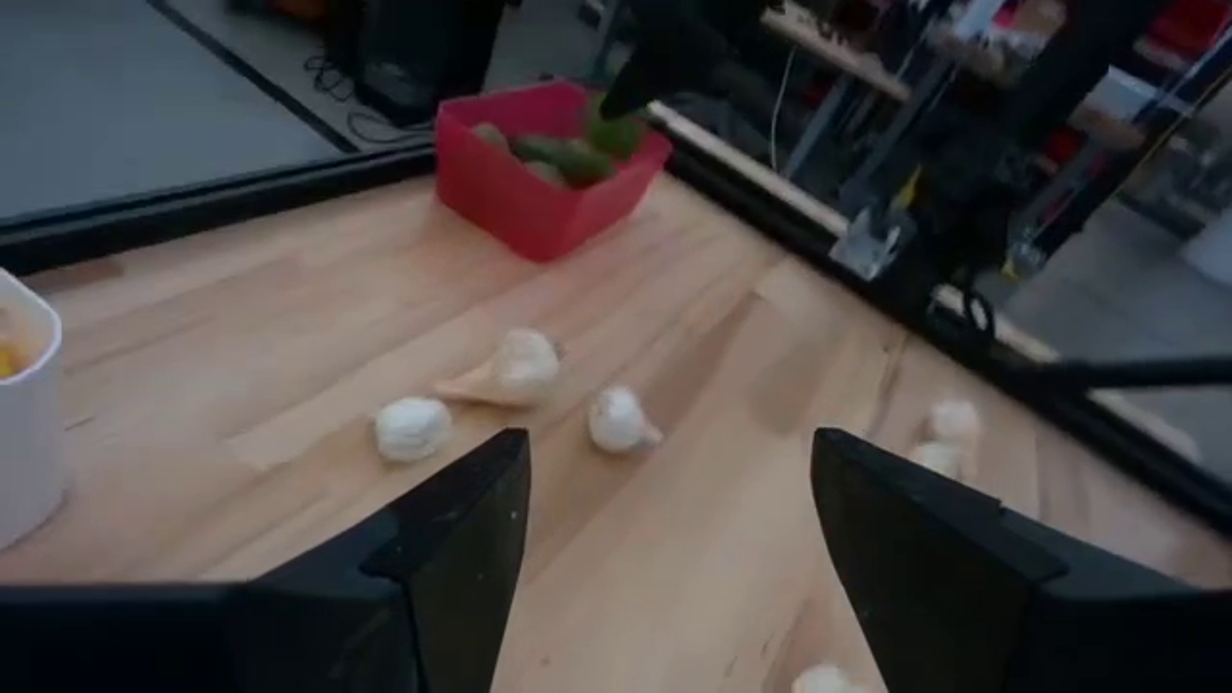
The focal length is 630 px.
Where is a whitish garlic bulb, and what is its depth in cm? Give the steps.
Location: (412, 422)
Edges: (376, 436), (451, 421)
Apparent size = √((451 − 376)² + (436 − 421)²) = 76 px
Physical size ≈ 3.6 cm
Distance from the camera = focal length × physical size ÷ apparent size = 630 × 3.6 ÷ 76 = 29.8 cm
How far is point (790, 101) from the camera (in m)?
3.224
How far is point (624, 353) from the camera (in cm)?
41.9
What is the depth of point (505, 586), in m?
0.091
